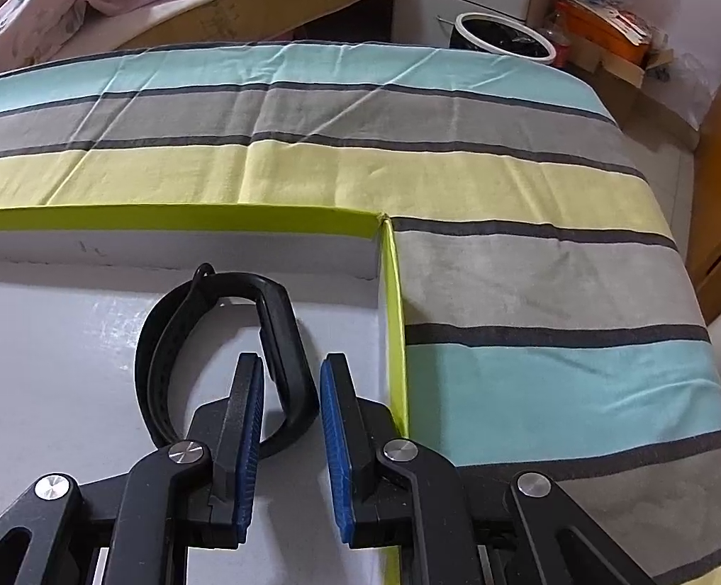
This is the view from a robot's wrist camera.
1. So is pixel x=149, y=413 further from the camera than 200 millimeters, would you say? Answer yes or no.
no
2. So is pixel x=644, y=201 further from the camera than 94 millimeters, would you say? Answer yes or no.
yes
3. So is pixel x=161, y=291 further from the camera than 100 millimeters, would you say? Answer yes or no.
yes
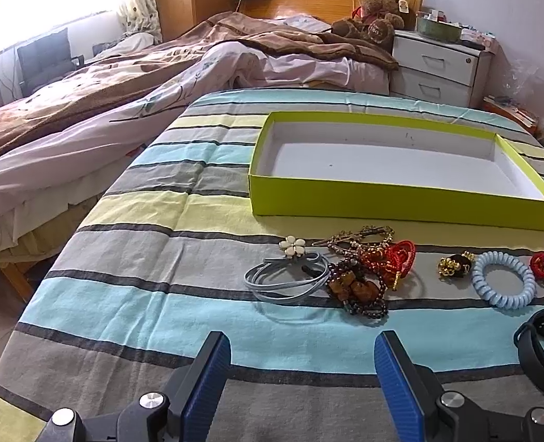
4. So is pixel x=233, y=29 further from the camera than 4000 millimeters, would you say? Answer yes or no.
no
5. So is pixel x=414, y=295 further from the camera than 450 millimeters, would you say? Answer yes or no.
no
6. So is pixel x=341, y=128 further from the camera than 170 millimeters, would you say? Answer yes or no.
yes
